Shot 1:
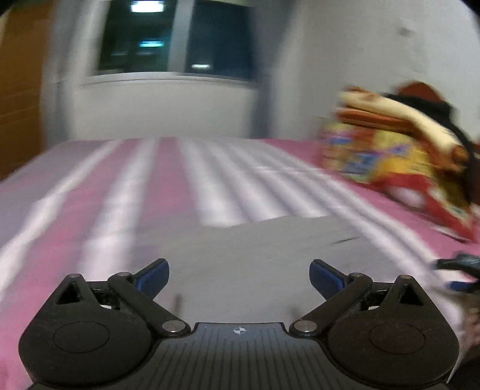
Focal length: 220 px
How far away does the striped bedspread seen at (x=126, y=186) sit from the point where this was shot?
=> 512 mm or so.
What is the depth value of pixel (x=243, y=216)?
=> Roughly 438 mm.
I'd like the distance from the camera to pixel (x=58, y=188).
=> Roughly 459 mm from the viewpoint.
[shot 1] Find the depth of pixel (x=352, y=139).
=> Estimated at 822 mm.
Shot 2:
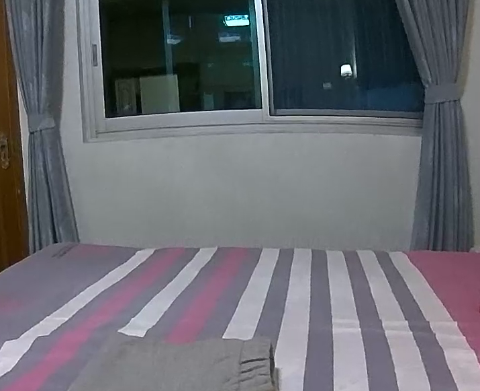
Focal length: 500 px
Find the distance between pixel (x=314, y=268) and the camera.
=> About 1314 mm from the camera.
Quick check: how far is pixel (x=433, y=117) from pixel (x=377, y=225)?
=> Roughly 560 mm.
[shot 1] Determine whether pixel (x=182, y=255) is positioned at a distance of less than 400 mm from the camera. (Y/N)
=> Y
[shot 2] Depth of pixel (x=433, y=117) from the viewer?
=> I'd say 2064 mm.
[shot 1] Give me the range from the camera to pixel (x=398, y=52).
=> It's roughly 859 mm from the lens.
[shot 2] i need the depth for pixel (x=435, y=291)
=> About 1118 mm from the camera.
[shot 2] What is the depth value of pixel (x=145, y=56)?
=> Maybe 2278 mm.
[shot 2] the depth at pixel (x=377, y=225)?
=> About 2218 mm from the camera.
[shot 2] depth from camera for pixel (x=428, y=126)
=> Close to 2081 mm.
